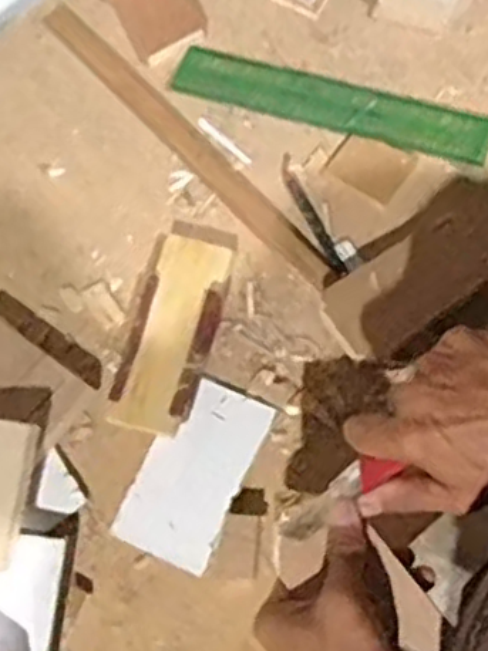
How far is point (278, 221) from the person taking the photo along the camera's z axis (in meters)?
0.685

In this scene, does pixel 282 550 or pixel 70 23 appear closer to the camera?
pixel 282 550

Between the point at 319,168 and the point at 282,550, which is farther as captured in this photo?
the point at 319,168

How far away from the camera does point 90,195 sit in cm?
72.2

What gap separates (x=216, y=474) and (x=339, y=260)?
0.186 meters

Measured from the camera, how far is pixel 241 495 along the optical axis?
62.3 centimetres

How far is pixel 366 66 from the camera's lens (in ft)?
2.388

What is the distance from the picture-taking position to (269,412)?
636 mm

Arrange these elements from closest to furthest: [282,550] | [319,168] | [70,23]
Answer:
[282,550] → [319,168] → [70,23]

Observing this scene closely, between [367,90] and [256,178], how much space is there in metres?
0.116

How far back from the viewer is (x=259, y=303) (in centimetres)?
67.1

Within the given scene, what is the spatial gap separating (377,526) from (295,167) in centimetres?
31.5

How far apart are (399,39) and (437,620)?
472mm

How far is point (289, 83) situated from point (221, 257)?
0.534 feet

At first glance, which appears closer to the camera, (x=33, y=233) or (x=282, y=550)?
(x=282, y=550)

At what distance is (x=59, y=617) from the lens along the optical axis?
0.599 meters

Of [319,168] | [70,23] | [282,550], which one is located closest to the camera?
[282,550]

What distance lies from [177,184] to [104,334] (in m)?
0.134

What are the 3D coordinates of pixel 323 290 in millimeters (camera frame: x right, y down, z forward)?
(59, -24, 639)

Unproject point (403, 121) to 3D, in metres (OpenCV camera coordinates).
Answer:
(0.126, -0.159, 0.693)

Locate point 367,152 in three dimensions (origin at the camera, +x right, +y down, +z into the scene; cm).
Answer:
(9.8, -13.4, 69.2)

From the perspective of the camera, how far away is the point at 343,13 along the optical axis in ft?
2.448

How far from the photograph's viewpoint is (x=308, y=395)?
639 millimetres
